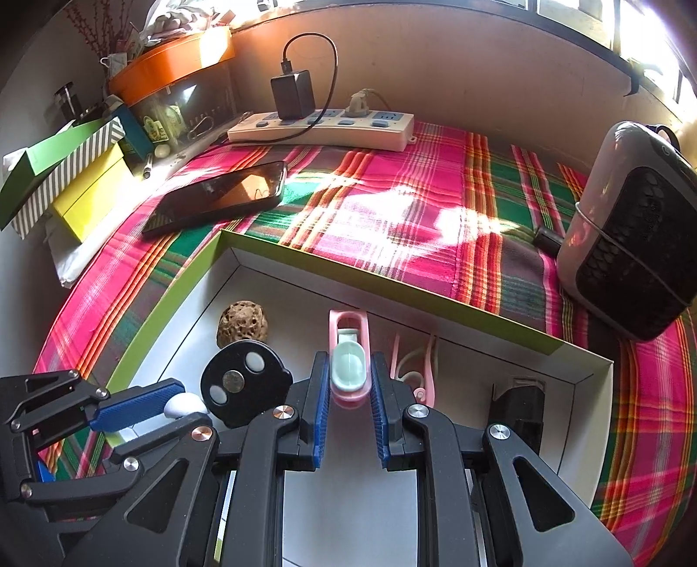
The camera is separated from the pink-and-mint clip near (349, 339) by 12.1cm.
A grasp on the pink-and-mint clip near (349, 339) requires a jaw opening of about 1.7cm.
